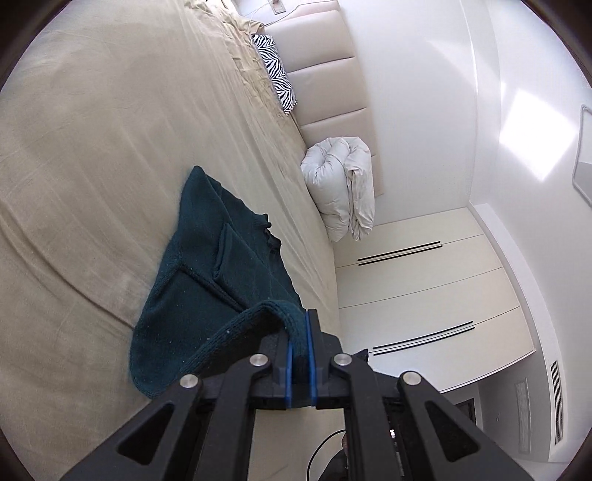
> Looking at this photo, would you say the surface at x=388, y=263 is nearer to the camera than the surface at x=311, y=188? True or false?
false
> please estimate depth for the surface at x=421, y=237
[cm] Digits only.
234
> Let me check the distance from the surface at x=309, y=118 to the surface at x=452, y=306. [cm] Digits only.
211
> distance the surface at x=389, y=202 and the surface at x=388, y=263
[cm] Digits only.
70
